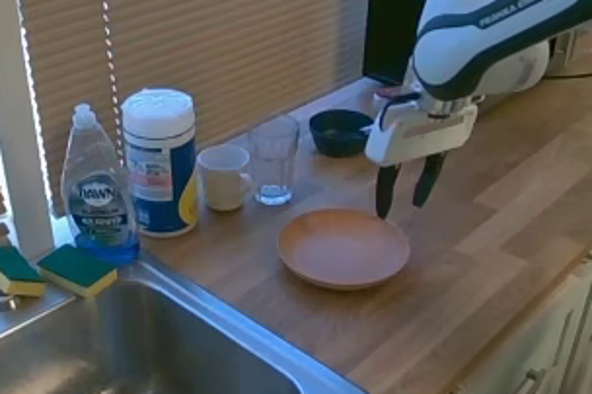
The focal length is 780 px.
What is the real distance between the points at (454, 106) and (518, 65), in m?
0.13
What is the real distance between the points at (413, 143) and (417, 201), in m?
0.14
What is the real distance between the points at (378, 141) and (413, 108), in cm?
6.8
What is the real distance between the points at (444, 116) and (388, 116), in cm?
9.4
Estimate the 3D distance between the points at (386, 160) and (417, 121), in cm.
6.8
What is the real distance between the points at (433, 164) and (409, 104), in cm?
13.8
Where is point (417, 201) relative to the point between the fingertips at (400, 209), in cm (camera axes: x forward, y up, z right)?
2.1, 1.1, 3.1
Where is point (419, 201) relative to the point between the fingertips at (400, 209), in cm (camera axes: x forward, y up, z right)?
1.8, 1.1, 3.3
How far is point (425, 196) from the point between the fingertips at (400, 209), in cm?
4.5
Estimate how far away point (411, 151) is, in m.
1.07
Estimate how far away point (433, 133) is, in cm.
108.4
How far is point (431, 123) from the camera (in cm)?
107.4
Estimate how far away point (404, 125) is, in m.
1.03
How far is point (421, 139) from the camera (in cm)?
107.1
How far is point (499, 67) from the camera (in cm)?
90.2
